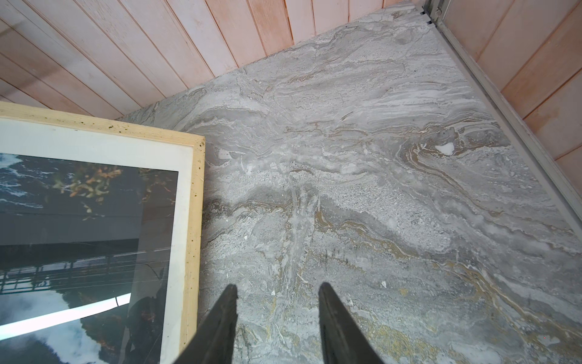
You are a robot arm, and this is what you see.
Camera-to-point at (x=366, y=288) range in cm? 25.2 centimeters.
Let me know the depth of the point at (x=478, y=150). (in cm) 26.9 centimeters.
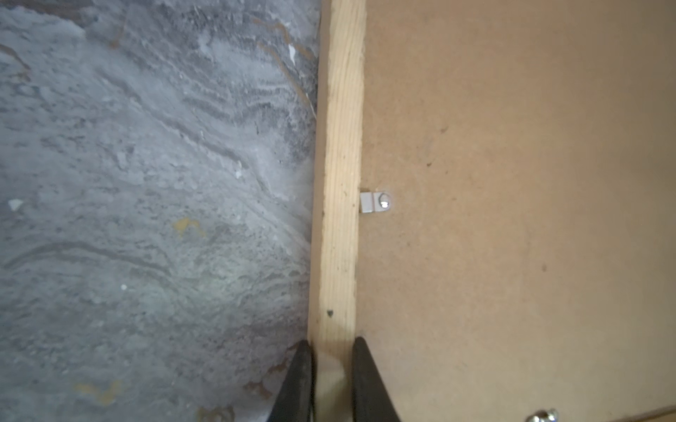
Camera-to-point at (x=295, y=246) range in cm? 10.3 centimeters.
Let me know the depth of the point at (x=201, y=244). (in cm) 9.4 centimeters.
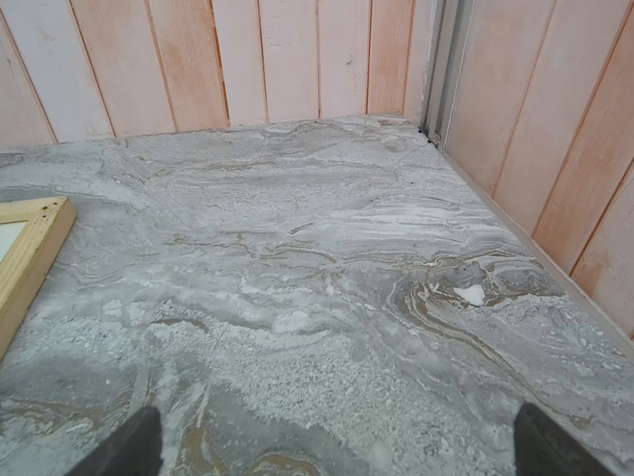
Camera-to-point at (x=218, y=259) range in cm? 29.2 centimeters.
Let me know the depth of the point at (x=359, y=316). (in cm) 24.9 centimeters.
